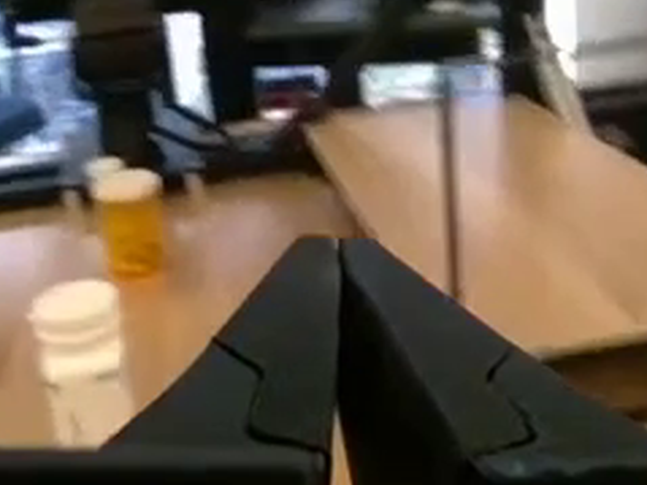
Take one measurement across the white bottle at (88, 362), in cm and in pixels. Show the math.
Actual size ≈ 3.6 cm
Edges: (41, 370), (121, 358)
Size in pixels = sqrt((121 - 41)^2 + (370 - 358)^2) = 81 px
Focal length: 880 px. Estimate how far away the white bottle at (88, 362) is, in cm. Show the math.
Depth = focal length * actual size / size in pixels = 880 * 3.6 / 81 = 39.1 cm
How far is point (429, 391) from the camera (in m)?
0.068
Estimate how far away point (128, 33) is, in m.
0.729
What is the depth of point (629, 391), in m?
0.414
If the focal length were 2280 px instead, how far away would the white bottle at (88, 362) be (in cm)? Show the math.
Depth = focal length * actual size / size in pixels = 2280 * 3.6 / 81 = 101.3 cm
